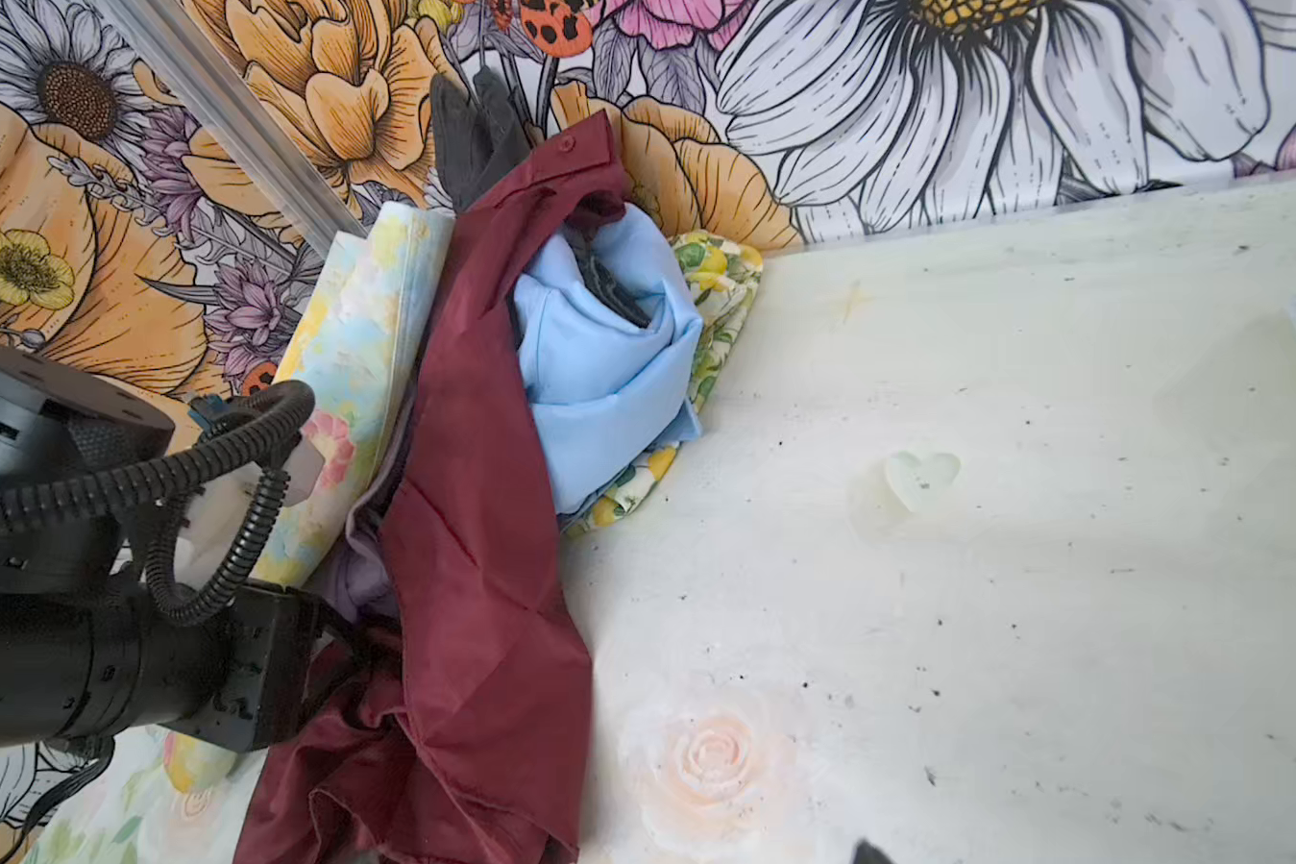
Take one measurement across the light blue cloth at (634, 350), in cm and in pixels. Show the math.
Physical size: about 9.3 cm
Opposite edges: (522, 379), (700, 333)
Apparent size = sqrt((700 - 522)^2 + (379 - 333)^2) = 184 px
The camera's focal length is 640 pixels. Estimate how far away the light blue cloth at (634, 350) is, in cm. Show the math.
Distance from the camera = focal length * physical size / apparent size = 640 * 9.3 / 184 = 32.3 cm
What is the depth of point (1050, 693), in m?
0.237
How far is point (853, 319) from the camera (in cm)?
38.7
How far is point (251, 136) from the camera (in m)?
0.631
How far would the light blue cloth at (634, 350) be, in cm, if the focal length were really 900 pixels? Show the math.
Distance from the camera = focal length * physical size / apparent size = 900 * 9.3 / 184 = 45.5 cm
